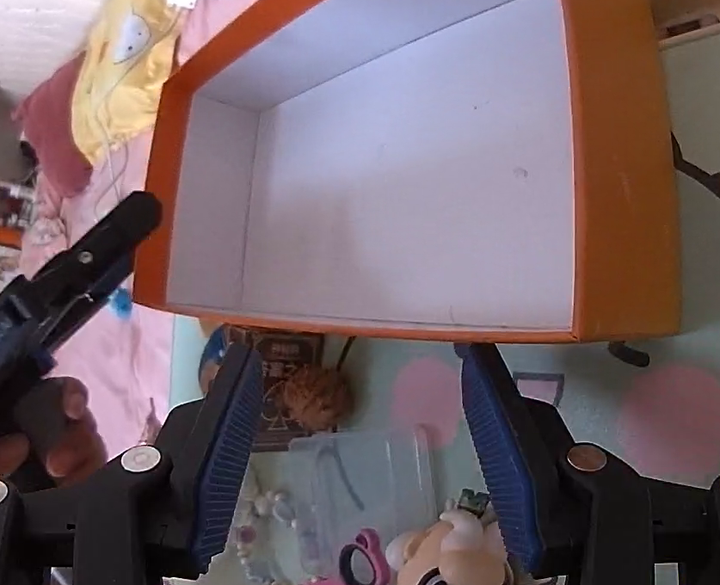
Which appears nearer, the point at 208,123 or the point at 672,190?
the point at 672,190

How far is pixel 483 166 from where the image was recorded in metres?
0.18

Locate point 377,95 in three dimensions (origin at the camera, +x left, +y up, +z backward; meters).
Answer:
(-0.008, 0.089, -0.227)

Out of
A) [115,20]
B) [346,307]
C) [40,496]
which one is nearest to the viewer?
[40,496]

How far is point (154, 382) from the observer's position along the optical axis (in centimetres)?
63.8

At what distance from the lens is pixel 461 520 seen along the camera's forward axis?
145mm

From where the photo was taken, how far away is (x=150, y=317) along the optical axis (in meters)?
0.68

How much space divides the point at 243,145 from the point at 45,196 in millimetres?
1644

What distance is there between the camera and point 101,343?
0.90m

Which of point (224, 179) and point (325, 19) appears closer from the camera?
point (325, 19)

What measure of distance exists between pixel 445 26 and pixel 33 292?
191mm

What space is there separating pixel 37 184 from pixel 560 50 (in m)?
2.02

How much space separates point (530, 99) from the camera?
16.5cm

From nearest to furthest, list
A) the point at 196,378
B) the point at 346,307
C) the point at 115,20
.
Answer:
the point at 346,307, the point at 196,378, the point at 115,20

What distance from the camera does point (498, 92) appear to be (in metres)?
0.18

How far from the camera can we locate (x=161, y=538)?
0.07 meters

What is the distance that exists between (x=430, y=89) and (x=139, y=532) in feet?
0.62

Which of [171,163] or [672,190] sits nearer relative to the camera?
[672,190]

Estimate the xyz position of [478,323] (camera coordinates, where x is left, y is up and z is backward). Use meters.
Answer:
(-0.040, -0.011, -0.176)

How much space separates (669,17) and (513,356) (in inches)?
4.81

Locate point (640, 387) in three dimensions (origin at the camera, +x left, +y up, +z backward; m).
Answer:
(-0.079, -0.029, -0.134)

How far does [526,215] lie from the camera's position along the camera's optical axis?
0.17m

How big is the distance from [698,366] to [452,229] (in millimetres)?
99
